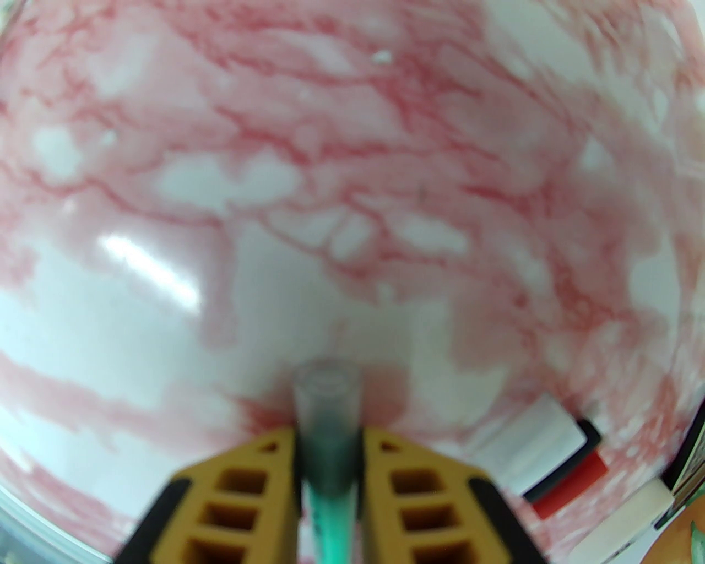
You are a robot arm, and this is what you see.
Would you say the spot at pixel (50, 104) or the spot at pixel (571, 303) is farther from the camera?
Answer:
the spot at pixel (571, 303)
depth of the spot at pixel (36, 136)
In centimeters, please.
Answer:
6.2 centimetres
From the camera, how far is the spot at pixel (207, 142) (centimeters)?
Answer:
6.8 centimetres
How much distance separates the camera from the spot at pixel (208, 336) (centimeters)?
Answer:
8.1 centimetres
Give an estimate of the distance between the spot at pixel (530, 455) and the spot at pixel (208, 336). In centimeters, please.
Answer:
10.7 centimetres
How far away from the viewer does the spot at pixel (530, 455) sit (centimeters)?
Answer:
9.6 centimetres
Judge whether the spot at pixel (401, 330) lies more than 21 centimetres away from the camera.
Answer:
no
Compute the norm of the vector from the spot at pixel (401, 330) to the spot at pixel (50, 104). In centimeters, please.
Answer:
10.2 centimetres
